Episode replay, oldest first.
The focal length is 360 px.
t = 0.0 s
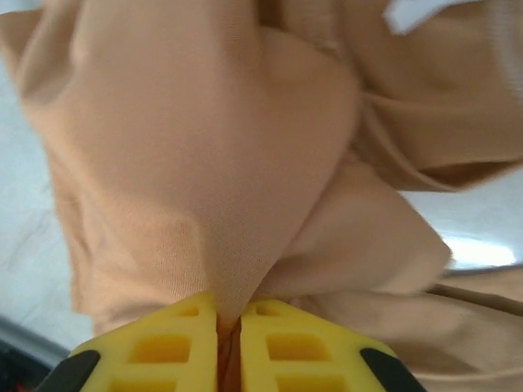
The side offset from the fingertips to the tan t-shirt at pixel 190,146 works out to 10 millimeters to the left.
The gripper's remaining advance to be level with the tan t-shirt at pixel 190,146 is 22 millimeters.
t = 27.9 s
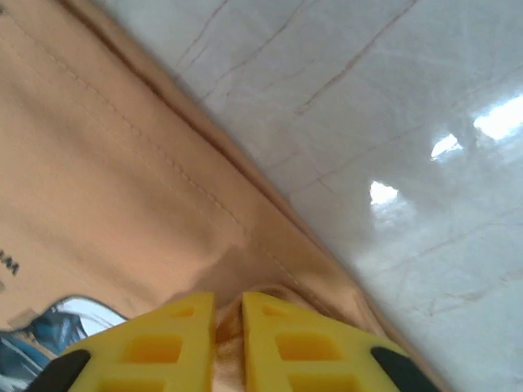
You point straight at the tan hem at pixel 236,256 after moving 2 millimeters to the right and 8 millimeters up.
